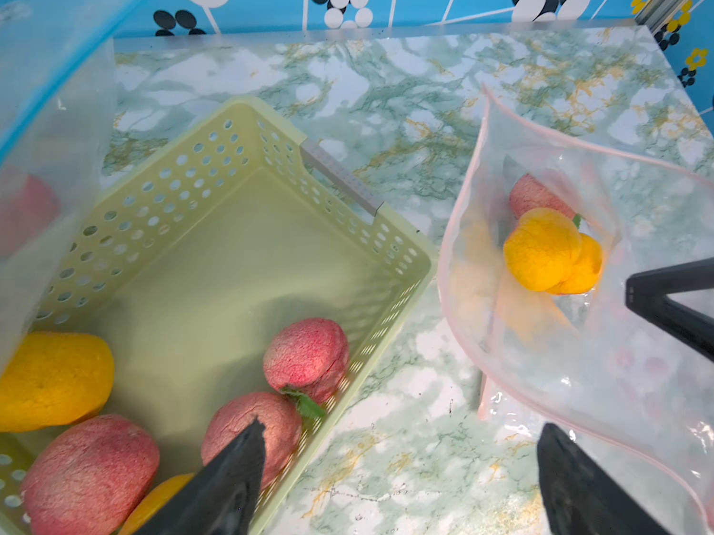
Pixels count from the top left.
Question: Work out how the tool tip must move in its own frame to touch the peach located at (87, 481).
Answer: 0.191 m left, 0.116 m down, 0.057 m forward.

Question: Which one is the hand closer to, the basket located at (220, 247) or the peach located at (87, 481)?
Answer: The peach.

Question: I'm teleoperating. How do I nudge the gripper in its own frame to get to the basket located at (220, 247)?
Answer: 0.166 m left, 0.039 m down, 0.214 m forward.

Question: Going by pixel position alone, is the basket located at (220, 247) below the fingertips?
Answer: No.

